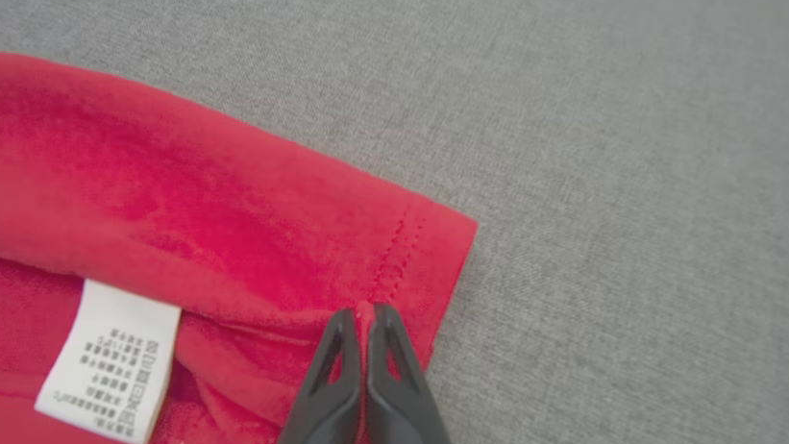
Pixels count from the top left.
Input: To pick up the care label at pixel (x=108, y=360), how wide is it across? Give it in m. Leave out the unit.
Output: 0.026
